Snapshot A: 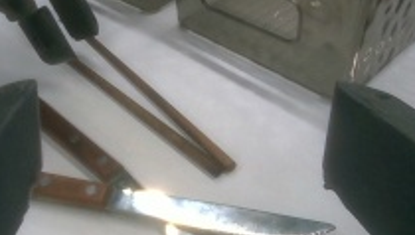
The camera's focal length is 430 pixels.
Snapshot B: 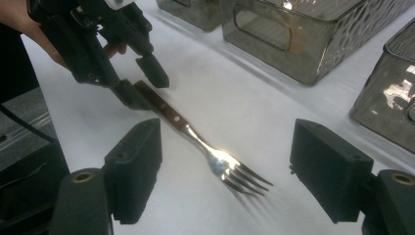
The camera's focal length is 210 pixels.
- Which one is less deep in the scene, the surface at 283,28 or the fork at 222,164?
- The fork at 222,164.
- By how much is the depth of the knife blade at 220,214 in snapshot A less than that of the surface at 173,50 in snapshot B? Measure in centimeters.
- 9.7cm.
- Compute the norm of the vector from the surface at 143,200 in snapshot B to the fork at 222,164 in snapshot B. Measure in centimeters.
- ~12.5cm.
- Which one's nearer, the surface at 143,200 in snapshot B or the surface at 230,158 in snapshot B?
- The surface at 143,200 in snapshot B.
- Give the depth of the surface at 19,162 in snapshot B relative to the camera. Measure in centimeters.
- ~39.7cm.
